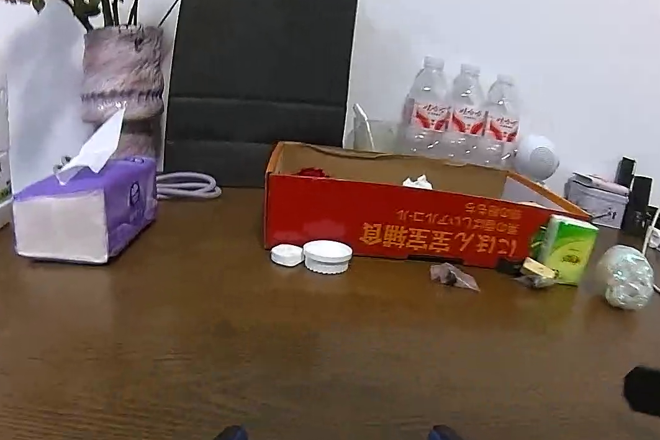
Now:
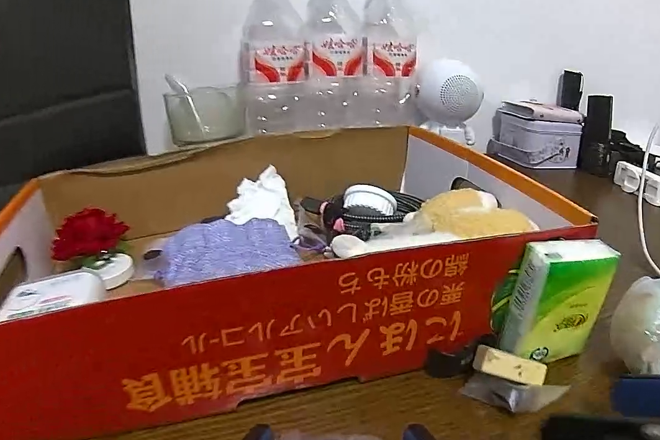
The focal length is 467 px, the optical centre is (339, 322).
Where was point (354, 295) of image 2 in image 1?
[471, 214]
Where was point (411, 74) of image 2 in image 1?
[512, 141]
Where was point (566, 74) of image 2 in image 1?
[623, 160]
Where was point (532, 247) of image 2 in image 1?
[553, 216]
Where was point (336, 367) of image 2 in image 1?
[455, 249]
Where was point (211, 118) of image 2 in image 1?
[379, 141]
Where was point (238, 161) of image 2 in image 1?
[405, 167]
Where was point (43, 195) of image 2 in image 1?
[283, 153]
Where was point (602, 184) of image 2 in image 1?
[637, 241]
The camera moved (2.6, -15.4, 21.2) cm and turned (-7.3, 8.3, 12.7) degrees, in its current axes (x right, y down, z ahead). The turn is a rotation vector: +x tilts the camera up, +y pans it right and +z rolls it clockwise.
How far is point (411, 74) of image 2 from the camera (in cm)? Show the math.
Same point in image 1: (512, 141)
Lens distortion: too large to triangulate
Depth by eye ≈ 44.7 cm
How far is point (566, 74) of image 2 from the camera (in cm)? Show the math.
Same point in image 1: (623, 160)
Lens distortion: too large to triangulate
Depth by eye ≈ 53.6 cm
